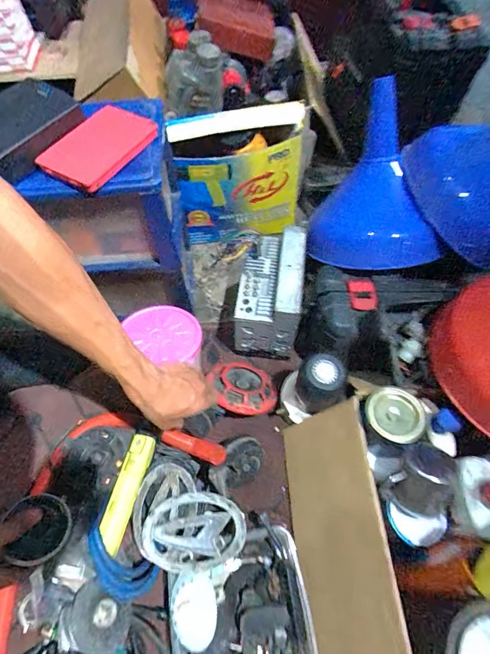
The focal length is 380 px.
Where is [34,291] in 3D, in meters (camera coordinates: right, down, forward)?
(-0.168, -0.028, 0.300)

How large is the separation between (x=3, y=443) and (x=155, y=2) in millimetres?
980

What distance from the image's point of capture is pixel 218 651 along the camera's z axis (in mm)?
453

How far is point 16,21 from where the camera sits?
2.338 feet

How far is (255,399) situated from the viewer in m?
0.58

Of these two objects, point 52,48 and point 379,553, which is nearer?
point 379,553

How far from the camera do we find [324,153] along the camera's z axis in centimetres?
75.0

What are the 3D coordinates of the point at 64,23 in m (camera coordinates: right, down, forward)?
(-0.403, -0.676, 0.838)

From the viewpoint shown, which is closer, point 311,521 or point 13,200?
point 13,200

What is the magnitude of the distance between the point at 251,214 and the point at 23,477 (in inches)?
23.46

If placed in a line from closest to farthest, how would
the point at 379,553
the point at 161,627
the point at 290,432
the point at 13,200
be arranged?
the point at 13,200 → the point at 379,553 → the point at 161,627 → the point at 290,432

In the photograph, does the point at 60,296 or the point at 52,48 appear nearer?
the point at 60,296

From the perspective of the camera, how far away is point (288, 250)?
0.61 metres

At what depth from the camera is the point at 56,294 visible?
31.0cm

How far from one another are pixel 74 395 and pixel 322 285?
461 millimetres

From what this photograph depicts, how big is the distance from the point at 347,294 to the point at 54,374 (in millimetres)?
507

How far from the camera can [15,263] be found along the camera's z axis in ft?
0.93

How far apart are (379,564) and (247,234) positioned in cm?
49.0

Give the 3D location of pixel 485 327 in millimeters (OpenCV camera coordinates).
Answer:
(296, 0, 462)

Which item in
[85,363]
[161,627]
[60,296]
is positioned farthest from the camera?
[85,363]

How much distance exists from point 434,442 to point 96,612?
1.486 ft

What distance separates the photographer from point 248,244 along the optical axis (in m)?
0.61

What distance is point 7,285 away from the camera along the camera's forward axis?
11.51 inches
